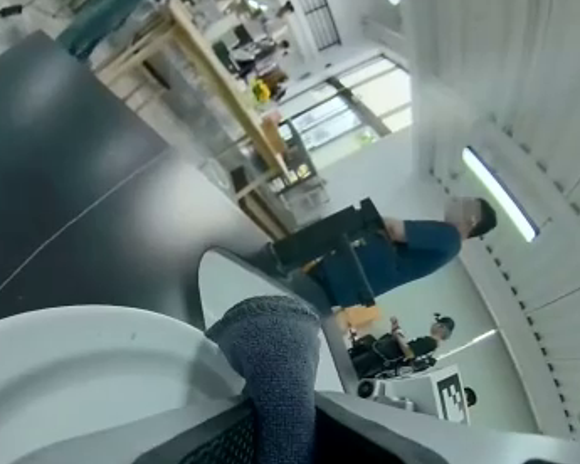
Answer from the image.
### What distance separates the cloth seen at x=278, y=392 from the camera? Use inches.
2.9 inches.

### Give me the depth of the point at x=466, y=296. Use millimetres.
3533 millimetres.

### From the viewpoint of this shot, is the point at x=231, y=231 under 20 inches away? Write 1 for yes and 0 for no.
1

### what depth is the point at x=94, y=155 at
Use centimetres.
14.2 centimetres.

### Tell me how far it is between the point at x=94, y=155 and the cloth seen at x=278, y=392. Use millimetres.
178 millimetres.

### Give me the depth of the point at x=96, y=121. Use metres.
0.155 metres.

